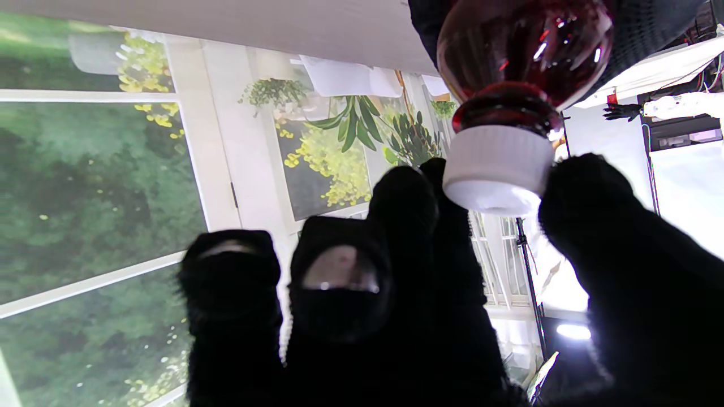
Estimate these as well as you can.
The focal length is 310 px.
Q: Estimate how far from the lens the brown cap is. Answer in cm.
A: There isn't a brown cap in this view.
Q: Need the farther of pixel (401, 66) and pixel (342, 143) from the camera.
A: Pixel (401, 66).
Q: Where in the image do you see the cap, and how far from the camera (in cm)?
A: (497, 170), 8.0 cm
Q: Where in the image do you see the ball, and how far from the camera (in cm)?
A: I can't spot any ball.
